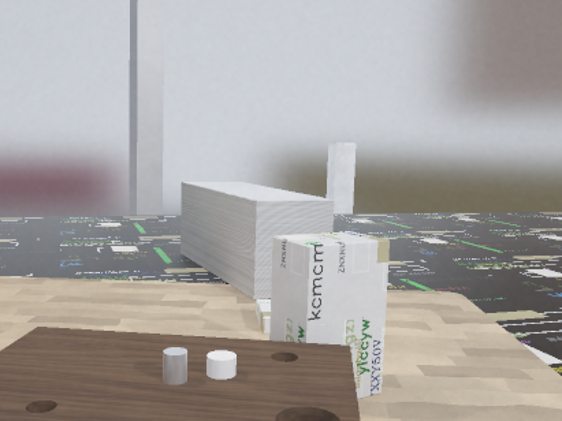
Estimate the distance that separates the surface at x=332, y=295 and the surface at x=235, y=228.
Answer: 25.7 centimetres
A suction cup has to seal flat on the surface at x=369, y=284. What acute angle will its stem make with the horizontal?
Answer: 0 degrees
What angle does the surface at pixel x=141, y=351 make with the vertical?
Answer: 90 degrees
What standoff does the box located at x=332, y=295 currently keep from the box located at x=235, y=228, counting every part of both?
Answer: 17.0 centimetres
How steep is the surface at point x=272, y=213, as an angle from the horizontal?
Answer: 90 degrees
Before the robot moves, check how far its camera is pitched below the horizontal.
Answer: 6 degrees
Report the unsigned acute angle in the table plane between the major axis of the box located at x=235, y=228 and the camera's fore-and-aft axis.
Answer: 26 degrees
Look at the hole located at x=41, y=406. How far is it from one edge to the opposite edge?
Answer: 1.1 centimetres
